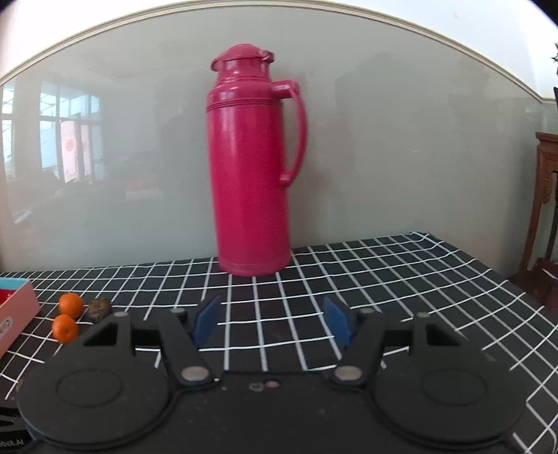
The estimated depth of the spot at pixel (362, 347) from the camera is 7 cm.
In camera coordinates, the spot at pixel (300, 248) has a depth of 54 cm.
As far as I can tell, the spot at pixel (112, 308) is 33 cm from the camera.
Looking through the camera, the spot at pixel (370, 110) is about 49 cm away.
The picture puts the spot at pixel (134, 278) at a depth of 43 cm.
The spot at pixel (98, 232) sits 48 cm from the camera.
